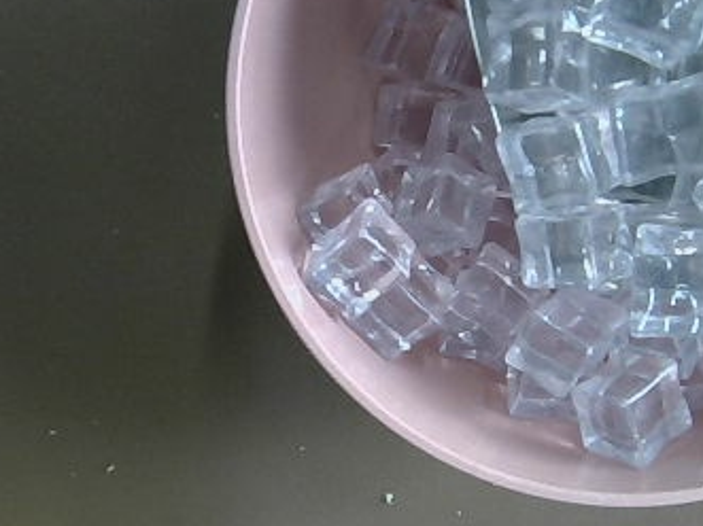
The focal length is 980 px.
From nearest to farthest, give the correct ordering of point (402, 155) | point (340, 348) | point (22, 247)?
point (340, 348), point (402, 155), point (22, 247)

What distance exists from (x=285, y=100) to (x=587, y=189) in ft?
0.285

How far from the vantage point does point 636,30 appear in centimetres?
25.3

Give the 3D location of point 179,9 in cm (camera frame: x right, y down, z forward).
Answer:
(-5.9, -8.7, 33.9)

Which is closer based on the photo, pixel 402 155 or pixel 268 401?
pixel 402 155

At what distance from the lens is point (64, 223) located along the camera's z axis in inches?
13.36

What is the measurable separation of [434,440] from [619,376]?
56mm

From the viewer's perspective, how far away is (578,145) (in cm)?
25.8

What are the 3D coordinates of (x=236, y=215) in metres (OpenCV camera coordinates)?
(-0.040, -0.017, 0.342)

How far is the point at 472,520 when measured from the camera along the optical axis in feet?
1.138

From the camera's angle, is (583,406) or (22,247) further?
(22,247)

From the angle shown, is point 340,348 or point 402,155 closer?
point 340,348

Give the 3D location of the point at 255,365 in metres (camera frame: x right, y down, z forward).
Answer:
(-0.034, 0.036, 0.343)

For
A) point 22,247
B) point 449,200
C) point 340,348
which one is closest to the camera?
point 340,348

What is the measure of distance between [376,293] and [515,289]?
0.039 m

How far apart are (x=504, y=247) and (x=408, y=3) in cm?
8.0

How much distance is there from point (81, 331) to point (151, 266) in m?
0.034

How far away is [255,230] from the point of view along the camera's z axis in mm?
244

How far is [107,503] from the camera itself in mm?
342

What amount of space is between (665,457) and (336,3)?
0.529 feet

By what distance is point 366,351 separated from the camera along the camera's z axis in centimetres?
27.9

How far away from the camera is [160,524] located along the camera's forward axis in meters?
0.343

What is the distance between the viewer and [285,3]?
0.867 feet
